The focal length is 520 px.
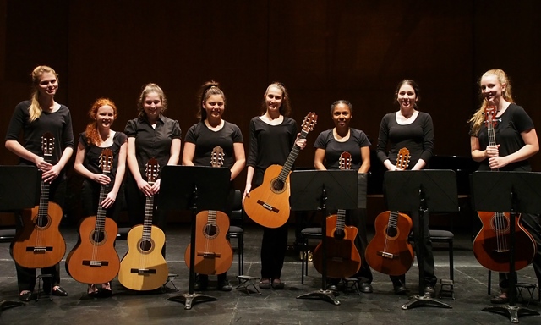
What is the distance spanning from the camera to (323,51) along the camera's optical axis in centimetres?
927

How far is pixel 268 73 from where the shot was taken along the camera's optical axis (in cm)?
931

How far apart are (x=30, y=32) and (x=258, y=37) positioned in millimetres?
3824

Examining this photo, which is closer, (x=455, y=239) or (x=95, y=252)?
(x=95, y=252)

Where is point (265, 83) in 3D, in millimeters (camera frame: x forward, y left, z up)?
(9344, 84, 1426)

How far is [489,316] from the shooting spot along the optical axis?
3.67 m

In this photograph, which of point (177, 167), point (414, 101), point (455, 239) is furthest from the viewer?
point (455, 239)

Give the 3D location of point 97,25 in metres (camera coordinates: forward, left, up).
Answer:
(9.28, 3.10, 2.45)

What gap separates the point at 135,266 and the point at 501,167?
2.99 metres

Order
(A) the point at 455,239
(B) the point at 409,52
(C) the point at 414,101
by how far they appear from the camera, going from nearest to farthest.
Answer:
(C) the point at 414,101
(A) the point at 455,239
(B) the point at 409,52

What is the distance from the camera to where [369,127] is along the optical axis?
9.14m

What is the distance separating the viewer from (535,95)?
23.8 ft

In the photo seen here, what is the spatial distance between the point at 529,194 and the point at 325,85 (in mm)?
5972

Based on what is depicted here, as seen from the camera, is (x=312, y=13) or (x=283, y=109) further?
(x=312, y=13)

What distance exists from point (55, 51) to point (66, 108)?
537cm

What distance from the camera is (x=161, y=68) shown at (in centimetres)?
928

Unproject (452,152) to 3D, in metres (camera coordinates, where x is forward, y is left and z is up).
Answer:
(9.02, -3.17, 0.17)

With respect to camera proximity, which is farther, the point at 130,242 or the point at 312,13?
the point at 312,13

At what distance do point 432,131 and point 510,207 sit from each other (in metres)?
1.04

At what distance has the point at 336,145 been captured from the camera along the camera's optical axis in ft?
15.1

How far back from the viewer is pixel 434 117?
357 inches

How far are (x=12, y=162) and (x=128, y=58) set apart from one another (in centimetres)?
264

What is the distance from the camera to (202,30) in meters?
9.30
